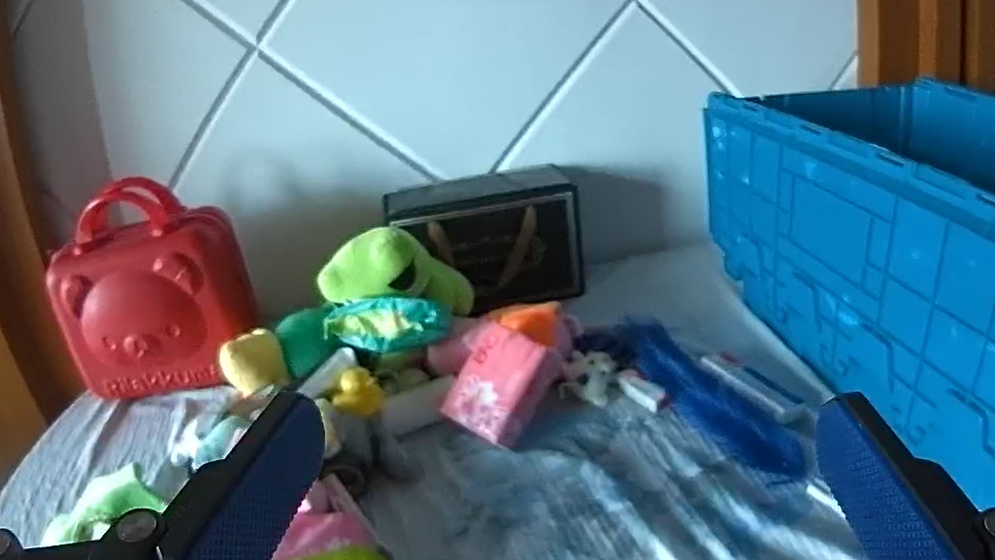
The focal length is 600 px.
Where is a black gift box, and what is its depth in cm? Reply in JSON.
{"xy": [505, 226], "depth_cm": 84.4}
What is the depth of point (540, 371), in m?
0.609
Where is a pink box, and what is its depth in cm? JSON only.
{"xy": [494, 397], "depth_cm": 59.4}
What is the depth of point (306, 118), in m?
0.844
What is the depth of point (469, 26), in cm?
87.0
